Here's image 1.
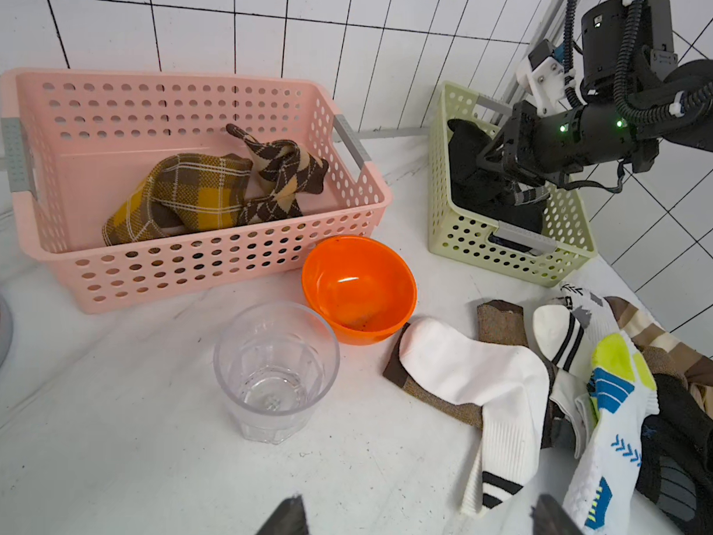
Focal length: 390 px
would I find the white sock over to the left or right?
right
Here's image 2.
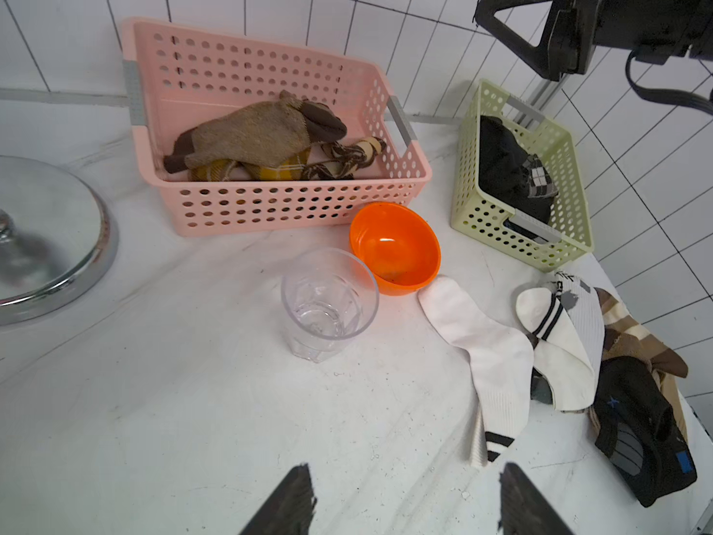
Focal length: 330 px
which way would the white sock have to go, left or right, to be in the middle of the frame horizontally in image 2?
left
